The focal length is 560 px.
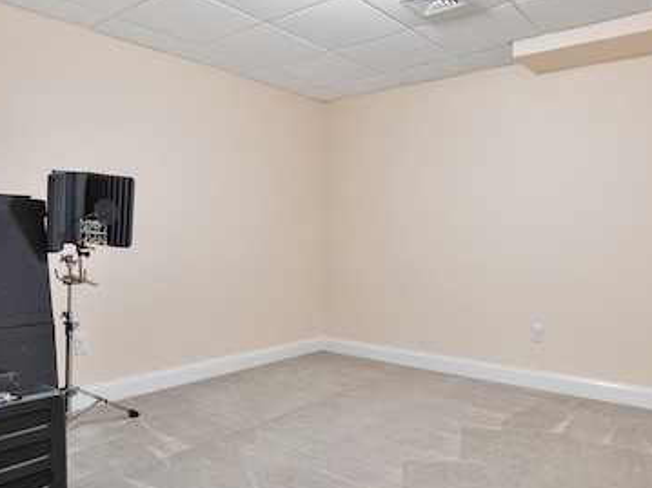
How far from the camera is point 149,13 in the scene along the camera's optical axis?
3307 millimetres

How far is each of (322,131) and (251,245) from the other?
4.82 ft

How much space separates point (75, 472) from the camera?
264cm

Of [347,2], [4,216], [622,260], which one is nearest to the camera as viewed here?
[4,216]

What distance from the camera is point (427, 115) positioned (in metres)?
4.79

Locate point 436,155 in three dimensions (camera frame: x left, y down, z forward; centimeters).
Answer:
(-95, -76, 475)

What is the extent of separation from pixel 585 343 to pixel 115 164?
3518 mm

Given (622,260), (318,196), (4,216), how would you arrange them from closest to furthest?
(4,216) → (622,260) → (318,196)

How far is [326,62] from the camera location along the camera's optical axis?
422 centimetres

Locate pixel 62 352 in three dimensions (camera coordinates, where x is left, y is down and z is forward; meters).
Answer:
(1.65, 0.68, 3.50)

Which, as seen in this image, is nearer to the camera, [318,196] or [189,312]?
[189,312]

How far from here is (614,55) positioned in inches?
145

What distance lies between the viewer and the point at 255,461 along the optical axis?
110 inches

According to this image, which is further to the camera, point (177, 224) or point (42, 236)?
point (177, 224)

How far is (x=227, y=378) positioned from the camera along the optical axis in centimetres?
439

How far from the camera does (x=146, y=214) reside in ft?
13.1

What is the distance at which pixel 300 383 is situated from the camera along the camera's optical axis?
426 centimetres

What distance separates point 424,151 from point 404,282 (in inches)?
45.8

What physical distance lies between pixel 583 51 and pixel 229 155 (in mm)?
2708

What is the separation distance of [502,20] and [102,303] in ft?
10.3

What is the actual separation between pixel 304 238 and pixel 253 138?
3.61ft

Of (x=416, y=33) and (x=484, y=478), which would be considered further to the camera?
(x=416, y=33)

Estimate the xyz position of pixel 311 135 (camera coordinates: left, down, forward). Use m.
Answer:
(0.14, -1.06, 5.37)
